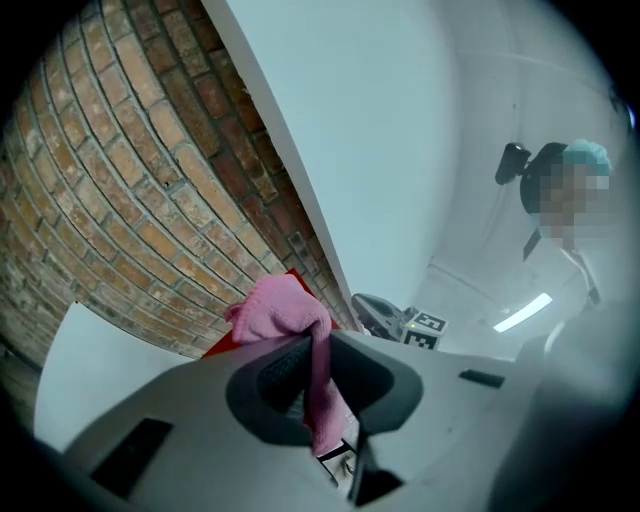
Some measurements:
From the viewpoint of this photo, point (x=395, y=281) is 41.9 inches away.
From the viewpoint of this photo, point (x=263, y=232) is 17.0 inches away.
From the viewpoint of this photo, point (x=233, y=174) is 12.3 inches away.
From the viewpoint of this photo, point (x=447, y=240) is 68.0 inches away.
